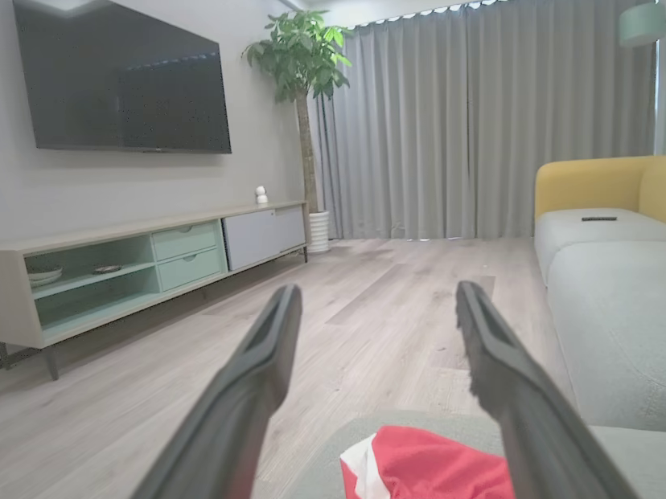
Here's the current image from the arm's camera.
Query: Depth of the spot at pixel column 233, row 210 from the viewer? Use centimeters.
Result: Approximately 255.2 cm
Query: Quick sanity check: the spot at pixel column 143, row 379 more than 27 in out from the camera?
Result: Yes
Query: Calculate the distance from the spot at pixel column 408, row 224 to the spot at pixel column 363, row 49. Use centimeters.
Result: Approximately 178.7 cm
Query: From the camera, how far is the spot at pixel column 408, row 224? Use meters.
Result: Approximately 4.043 m
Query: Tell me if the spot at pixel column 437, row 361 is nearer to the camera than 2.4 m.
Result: Yes
